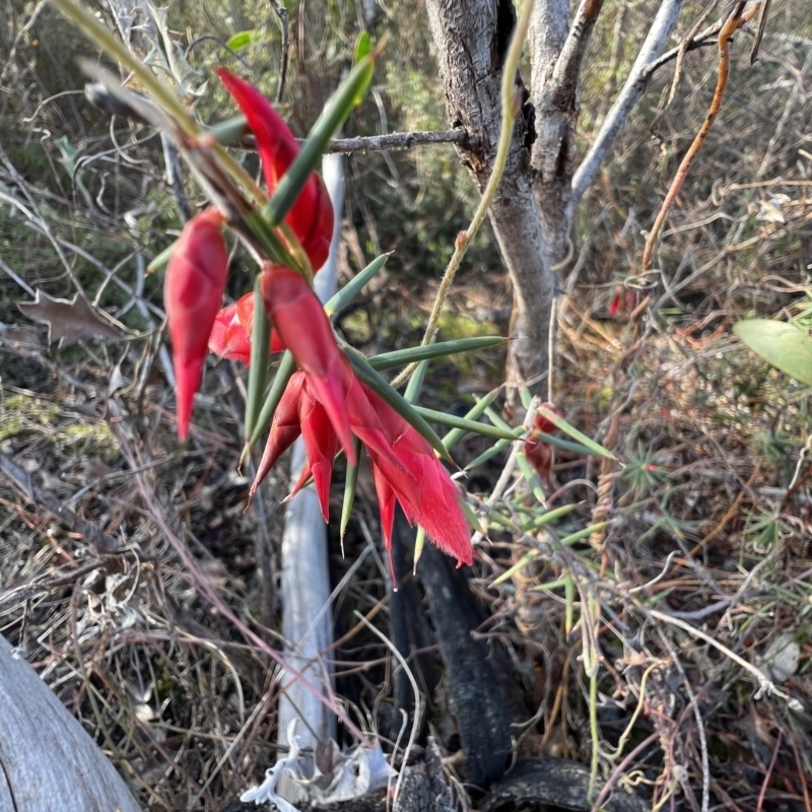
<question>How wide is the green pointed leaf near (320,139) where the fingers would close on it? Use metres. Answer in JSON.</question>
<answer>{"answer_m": 0.002}</answer>
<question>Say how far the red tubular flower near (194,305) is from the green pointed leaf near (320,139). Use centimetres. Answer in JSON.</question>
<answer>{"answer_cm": 2.1}</answer>
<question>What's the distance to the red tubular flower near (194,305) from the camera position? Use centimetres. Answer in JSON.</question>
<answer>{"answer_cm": 7.7}</answer>
